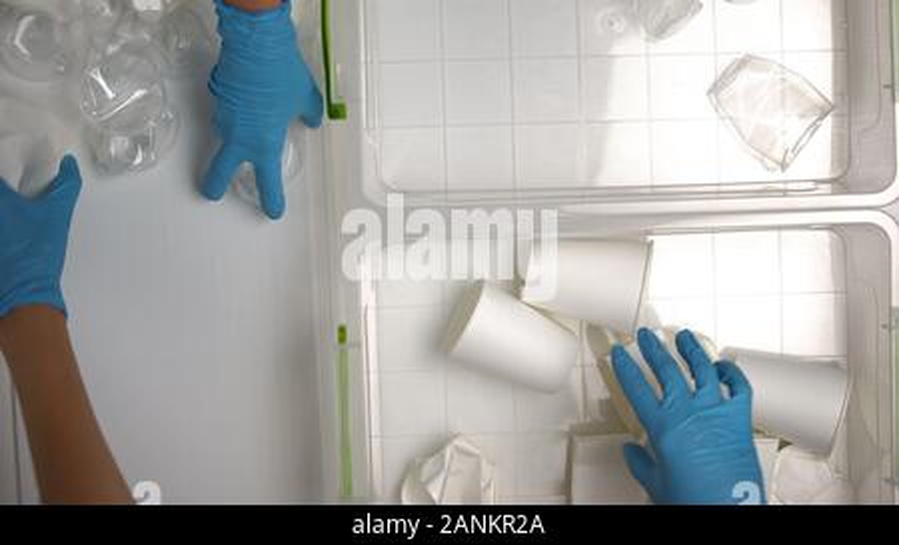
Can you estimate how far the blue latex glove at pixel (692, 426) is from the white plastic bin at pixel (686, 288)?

About 0.154 m.

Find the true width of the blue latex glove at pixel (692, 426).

About 0.121 m.

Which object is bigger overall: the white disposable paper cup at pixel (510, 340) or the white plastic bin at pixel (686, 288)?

The white plastic bin.

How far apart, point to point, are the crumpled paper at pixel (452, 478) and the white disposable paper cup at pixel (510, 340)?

About 0.138 m.

